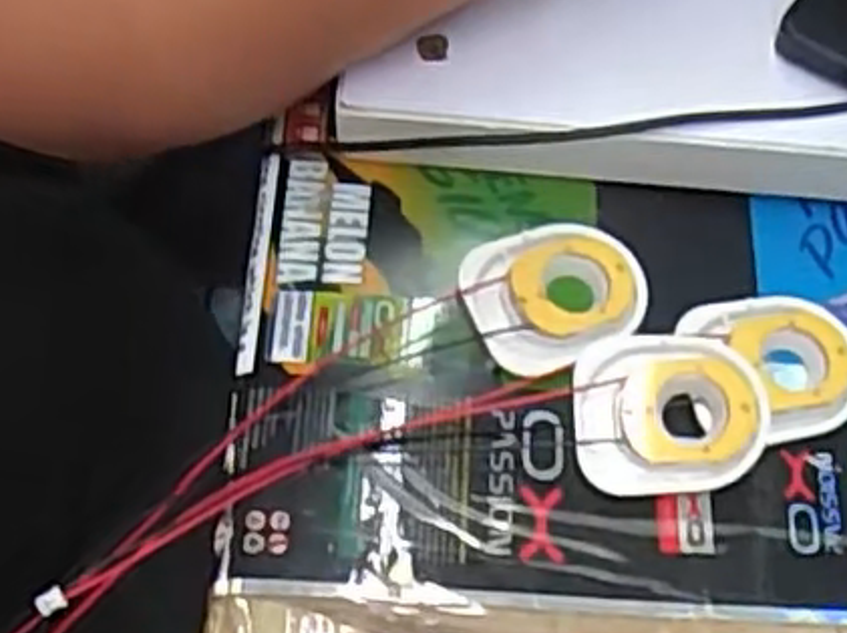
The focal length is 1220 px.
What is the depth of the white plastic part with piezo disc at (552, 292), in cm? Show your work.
Edge pixels: (476, 334), (630, 251)
Physical size ~ 5.6 cm
Size in the image = sqrt((630 - 476)**2 + (334 - 251)**2) = 175 px
Distance from the camera = focal length * physical size / size in the image = 1220 * 5.6 / 175 = 39.0 cm
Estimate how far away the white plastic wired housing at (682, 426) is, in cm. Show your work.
Edge pixels: (572, 420), (769, 420)
Physical size ~ 6.0 cm
Size in the image = 769 - 572 = 197 px
Distance from the camera = focal length * physical size / size in the image = 1220 * 6.0 / 197 = 37.2 cm
